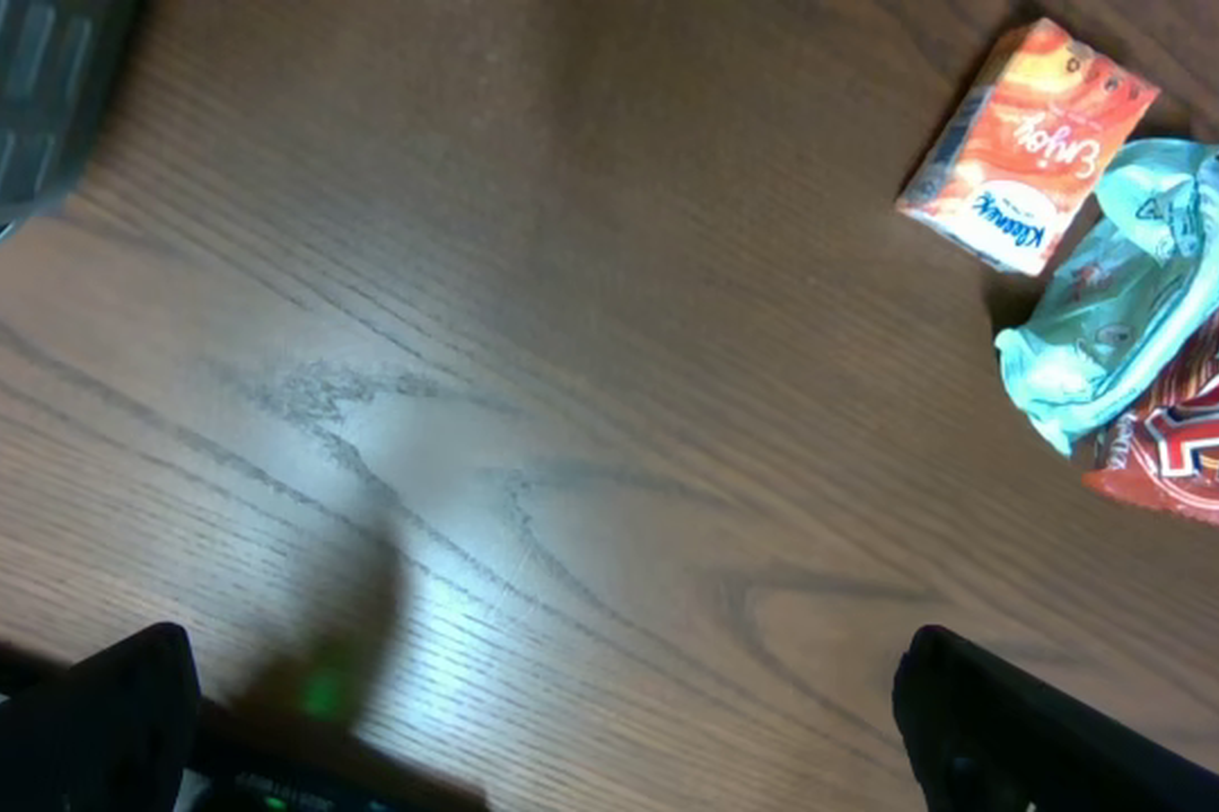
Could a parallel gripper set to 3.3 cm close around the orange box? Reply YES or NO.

NO

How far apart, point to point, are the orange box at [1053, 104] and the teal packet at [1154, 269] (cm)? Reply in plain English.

The distance is about 7.5 cm.

